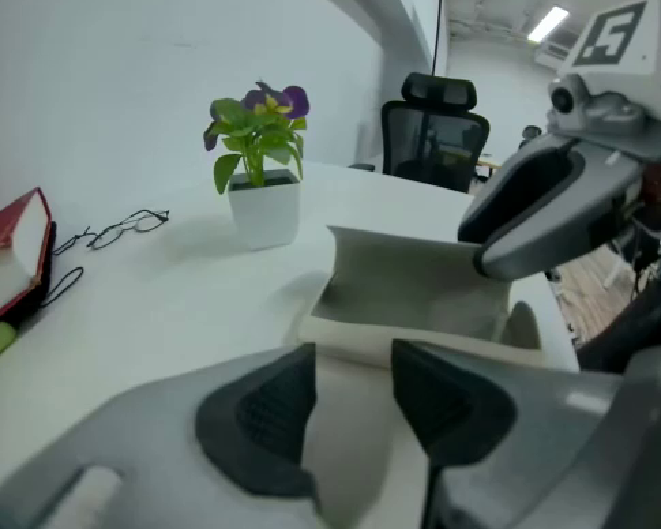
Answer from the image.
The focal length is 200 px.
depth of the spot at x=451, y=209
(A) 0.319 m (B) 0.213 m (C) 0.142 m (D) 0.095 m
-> (A) 0.319 m
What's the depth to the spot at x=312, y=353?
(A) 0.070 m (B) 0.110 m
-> (B) 0.110 m
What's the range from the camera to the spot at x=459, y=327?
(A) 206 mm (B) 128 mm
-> (B) 128 mm
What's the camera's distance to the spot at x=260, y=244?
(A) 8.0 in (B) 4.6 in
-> (A) 8.0 in
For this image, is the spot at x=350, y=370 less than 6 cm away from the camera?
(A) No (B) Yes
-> (A) No
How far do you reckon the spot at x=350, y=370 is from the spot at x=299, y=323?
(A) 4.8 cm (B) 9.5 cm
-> (A) 4.8 cm
